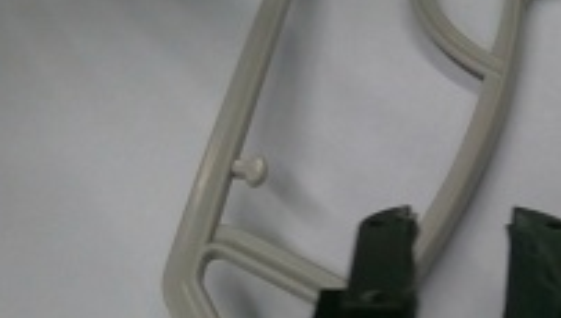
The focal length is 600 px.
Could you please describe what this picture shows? A beige-grey frame of smooth bars with a small knobbed peg lies on a plain pale surface, with two dark gripper fingers at the bottom right.
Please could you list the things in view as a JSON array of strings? ["beige-grey frame of bars", "dark gripper fingers", "pale grey surface"]
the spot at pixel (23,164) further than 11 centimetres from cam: Yes
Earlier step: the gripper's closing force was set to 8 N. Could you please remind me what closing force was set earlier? 8 N
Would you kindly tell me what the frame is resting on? The frame is on a plain, pale grey surface.
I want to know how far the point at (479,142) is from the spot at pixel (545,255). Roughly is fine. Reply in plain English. The 3D distance between the point at (479,142) and the spot at pixel (545,255) comes to 11 centimetres.
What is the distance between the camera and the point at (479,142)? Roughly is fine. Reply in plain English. From the look of it, the point at (479,142) is 19 centimetres from the camera.
